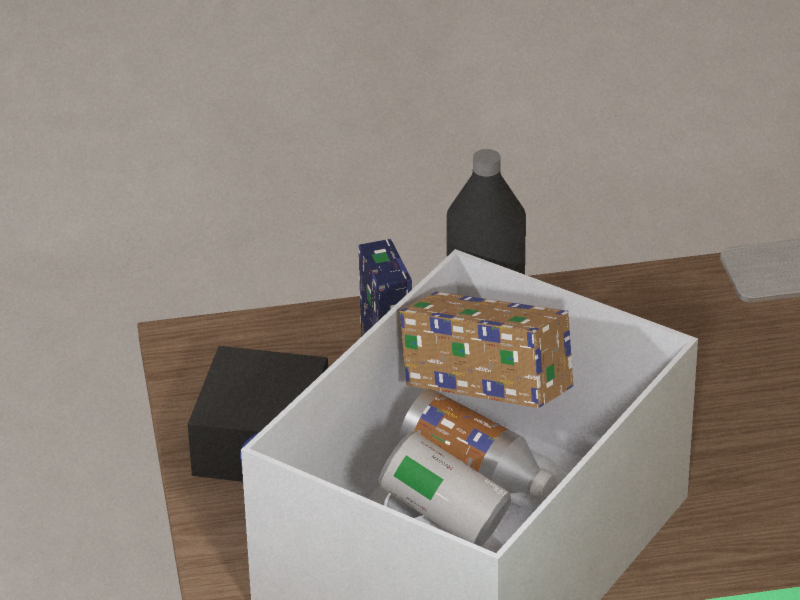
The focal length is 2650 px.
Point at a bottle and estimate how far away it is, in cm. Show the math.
Pixel: (478, 443)
Opposite edges: (471, 467), (493, 421)
Apparent span = √((493 - 471)² + (467 - 421)²) = 51 px
Physical span ≈ 5.5 cm
Depth = focal length × physical span / apparent span = 2650 × 5.5 / 51 = 285.8 cm
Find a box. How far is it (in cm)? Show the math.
Pixel: (487, 348)
Opposite edges: (402, 337), (571, 362)
Apparent span = √((571 - 402)² + (362 - 337)²) = 171 px
Physical span ≈ 18.3 cm
Depth = focal length × physical span / apparent span = 2650 × 18.3 / 171 = 283.6 cm
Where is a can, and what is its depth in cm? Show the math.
Pixel: (444, 489)
Opposite edges: (391, 455), (497, 524)
Apparent span = √((497 - 391)² + (524 - 455)²) = 126 px
Physical span ≈ 12.6 cm
Depth = focal length × physical span / apparent span = 2650 × 12.6 / 126 = 265.0 cm
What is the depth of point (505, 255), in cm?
292.1
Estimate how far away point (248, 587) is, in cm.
280.3
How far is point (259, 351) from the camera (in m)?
3.001
